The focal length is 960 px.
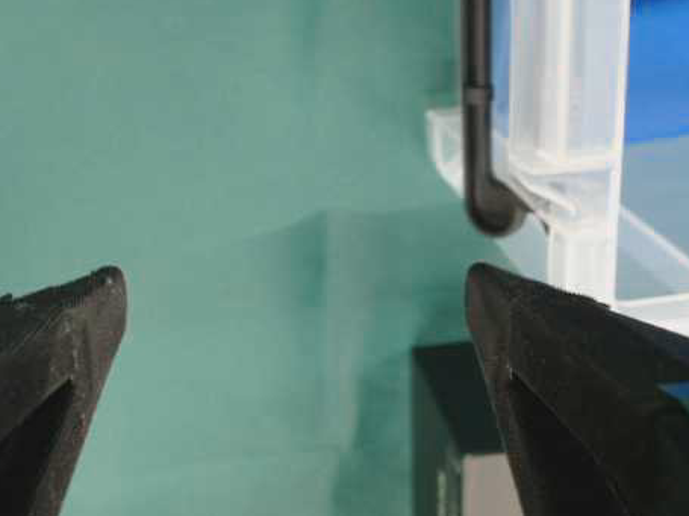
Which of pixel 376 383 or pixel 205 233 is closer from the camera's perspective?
pixel 205 233

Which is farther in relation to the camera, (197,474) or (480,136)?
(197,474)

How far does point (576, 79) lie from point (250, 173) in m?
0.182

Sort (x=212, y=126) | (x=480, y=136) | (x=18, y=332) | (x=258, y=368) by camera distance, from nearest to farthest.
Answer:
(x=18, y=332), (x=480, y=136), (x=212, y=126), (x=258, y=368)

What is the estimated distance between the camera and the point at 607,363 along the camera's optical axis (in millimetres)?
114

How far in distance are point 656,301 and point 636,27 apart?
0.483ft

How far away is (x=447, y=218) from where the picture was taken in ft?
1.386

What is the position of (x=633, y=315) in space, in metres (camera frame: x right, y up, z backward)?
(0.081, -0.016, -0.278)

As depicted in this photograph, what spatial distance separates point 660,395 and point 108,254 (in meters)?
0.324

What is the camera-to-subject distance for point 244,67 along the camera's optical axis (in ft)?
1.247

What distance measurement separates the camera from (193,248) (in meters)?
0.405

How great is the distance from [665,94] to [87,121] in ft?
0.760

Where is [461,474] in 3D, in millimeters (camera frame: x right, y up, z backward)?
(44, -82, -367)

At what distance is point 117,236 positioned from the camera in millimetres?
397

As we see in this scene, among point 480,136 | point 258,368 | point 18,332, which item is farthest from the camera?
point 258,368

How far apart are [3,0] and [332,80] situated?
131 millimetres

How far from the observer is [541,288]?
14.4 centimetres

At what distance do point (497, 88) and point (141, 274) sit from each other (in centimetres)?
17.7

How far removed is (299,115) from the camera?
15.43 inches

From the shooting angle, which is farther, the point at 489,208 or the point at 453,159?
the point at 453,159

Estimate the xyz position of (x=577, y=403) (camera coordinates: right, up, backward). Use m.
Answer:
(0.027, -0.017, -0.116)

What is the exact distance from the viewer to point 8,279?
0.395 metres

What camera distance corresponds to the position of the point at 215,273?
0.411 metres
